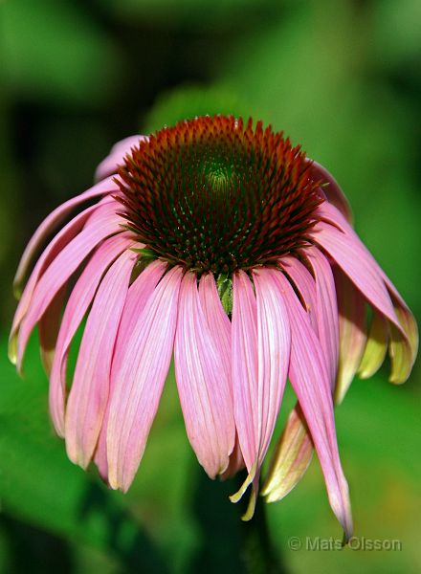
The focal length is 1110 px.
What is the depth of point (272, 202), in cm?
21.0
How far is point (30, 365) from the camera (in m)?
0.283
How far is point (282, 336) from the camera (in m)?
0.191
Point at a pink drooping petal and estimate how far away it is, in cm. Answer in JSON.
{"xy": [316, 400], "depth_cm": 19.0}
